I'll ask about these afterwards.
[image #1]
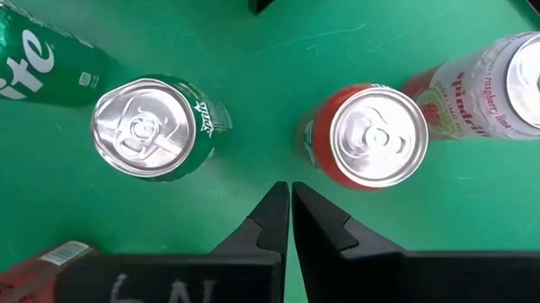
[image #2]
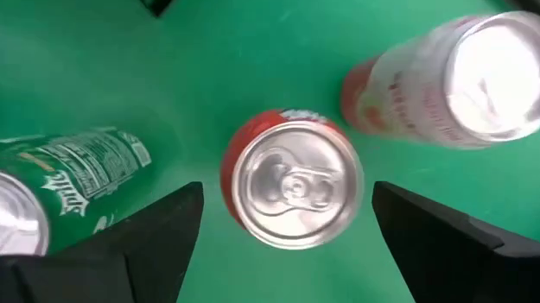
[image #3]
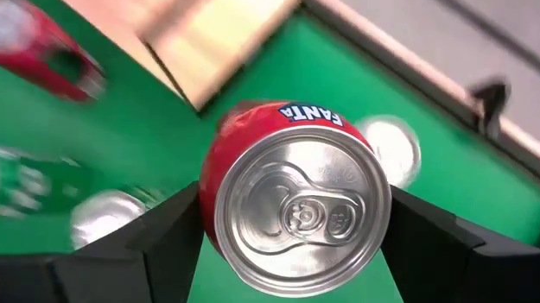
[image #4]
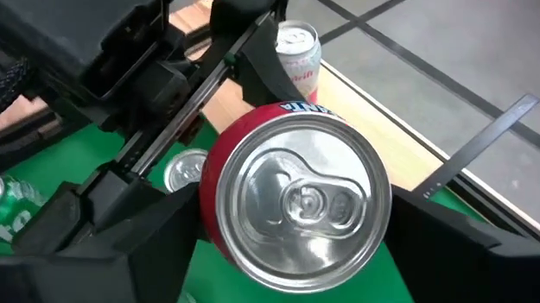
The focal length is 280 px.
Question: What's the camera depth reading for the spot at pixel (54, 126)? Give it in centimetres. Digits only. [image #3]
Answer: 34.1

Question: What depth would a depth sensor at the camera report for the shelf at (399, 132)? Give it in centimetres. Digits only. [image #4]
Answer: 37.7

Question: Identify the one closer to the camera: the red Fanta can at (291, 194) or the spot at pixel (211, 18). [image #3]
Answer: red Fanta can at (291, 194)

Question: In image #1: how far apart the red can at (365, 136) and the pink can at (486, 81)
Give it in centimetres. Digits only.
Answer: 8.0

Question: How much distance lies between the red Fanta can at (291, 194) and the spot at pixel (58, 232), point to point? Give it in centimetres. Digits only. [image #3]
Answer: 35.4

